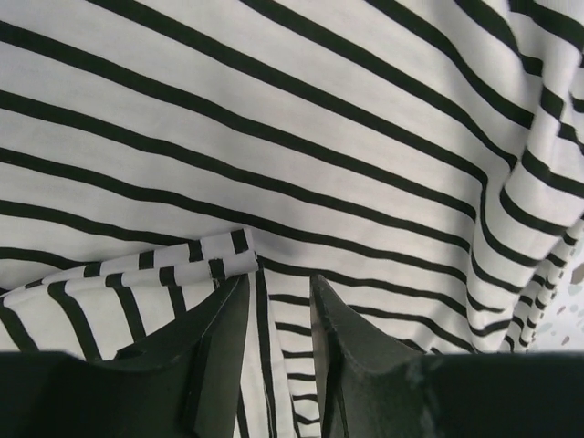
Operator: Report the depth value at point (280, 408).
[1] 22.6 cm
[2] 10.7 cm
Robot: [1] 22.6 cm
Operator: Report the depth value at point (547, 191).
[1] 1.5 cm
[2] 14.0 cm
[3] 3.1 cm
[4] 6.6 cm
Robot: [2] 14.0 cm
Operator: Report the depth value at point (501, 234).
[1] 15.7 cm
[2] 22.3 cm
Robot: [1] 15.7 cm
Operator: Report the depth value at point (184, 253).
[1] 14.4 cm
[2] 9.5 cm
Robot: [1] 14.4 cm
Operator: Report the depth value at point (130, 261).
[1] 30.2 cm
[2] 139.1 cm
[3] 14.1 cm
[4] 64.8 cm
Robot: [3] 14.1 cm
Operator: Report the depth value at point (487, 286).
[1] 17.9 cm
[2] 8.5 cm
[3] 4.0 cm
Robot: [1] 17.9 cm
